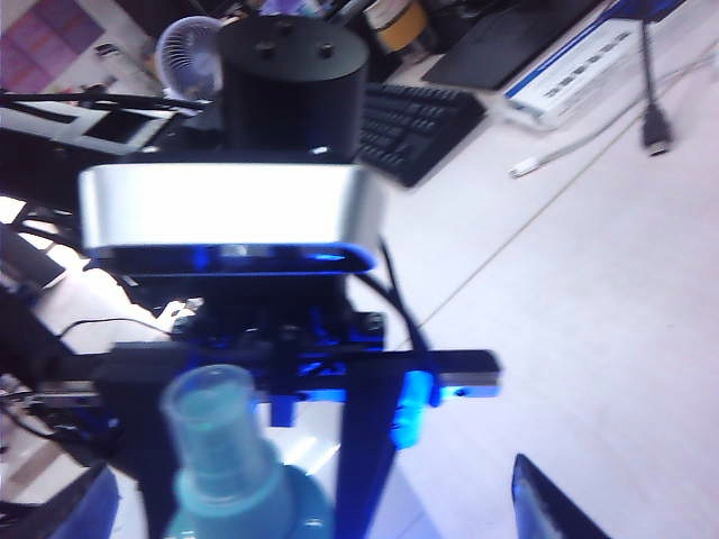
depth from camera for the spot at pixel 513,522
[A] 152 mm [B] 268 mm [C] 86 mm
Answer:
C
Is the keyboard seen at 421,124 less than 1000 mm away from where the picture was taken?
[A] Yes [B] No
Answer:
A
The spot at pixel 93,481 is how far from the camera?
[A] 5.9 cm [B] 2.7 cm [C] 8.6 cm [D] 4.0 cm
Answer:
C
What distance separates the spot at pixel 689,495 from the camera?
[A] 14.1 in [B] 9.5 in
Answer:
B
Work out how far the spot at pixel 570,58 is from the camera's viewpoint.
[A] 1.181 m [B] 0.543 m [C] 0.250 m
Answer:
B
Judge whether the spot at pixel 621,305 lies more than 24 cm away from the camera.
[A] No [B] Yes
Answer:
B
